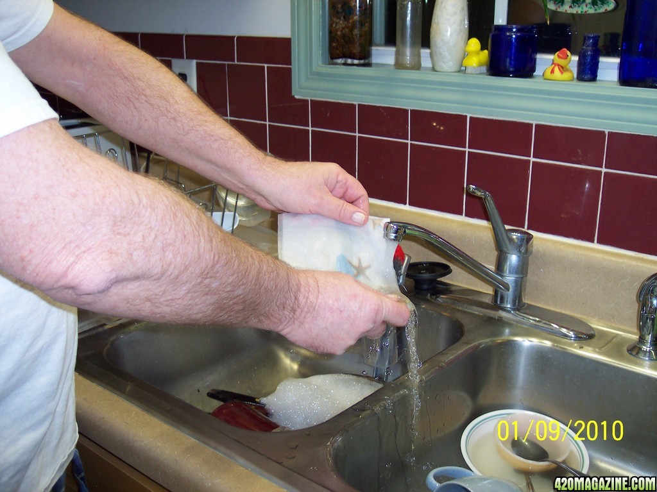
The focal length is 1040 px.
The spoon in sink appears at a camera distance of 1.4m.
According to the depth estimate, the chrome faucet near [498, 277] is 1.5m from the camera.
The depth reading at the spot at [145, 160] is 1.9m.
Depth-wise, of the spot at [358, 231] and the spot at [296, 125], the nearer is the spot at [358, 231].
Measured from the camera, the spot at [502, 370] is 1.5m away.
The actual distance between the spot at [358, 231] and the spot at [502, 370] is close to 0.3m.
